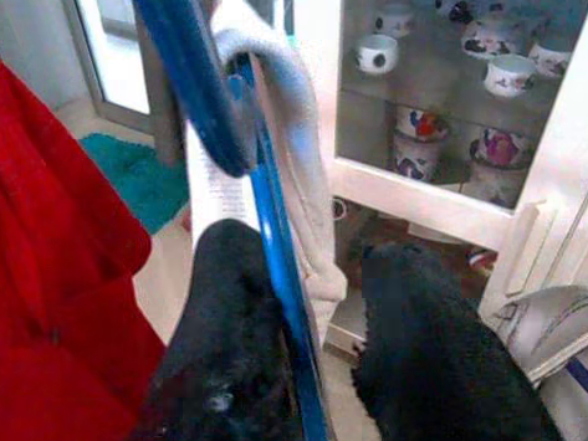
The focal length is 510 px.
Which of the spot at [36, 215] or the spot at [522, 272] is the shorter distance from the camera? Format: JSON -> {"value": "spot at [36, 215]"}
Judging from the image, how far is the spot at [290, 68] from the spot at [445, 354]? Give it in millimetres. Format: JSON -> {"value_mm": 70}
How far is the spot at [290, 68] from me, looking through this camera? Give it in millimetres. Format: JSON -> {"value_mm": 109}
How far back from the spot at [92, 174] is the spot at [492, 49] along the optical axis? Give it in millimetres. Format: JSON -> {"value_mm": 285}
